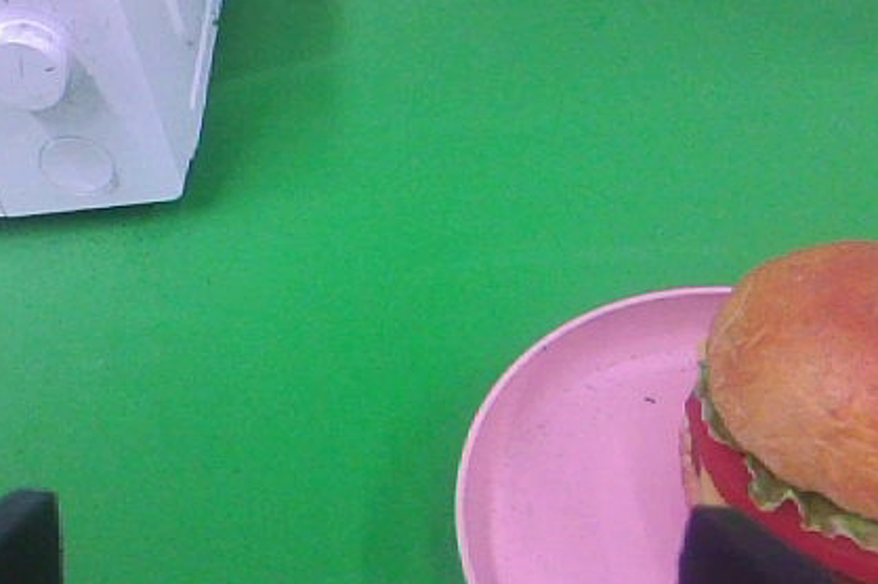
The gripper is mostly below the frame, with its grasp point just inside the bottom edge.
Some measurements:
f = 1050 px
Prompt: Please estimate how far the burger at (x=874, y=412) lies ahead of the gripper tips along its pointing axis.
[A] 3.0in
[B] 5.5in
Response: B

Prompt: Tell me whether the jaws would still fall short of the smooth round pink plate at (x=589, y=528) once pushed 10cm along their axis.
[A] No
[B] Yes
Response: B

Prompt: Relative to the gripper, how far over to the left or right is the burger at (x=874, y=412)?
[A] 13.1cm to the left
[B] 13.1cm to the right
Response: B

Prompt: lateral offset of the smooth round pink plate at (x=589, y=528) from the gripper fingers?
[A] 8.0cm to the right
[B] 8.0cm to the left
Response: A

